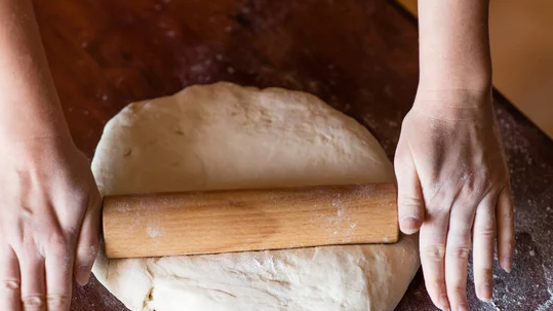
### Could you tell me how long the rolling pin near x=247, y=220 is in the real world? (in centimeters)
It comes to about 22.6 cm.

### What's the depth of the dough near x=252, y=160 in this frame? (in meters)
Somewhere near 0.815 m.

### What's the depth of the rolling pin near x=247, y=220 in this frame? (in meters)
About 0.745 m.

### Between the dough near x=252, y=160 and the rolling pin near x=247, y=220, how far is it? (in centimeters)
Roughly 8.5 cm.

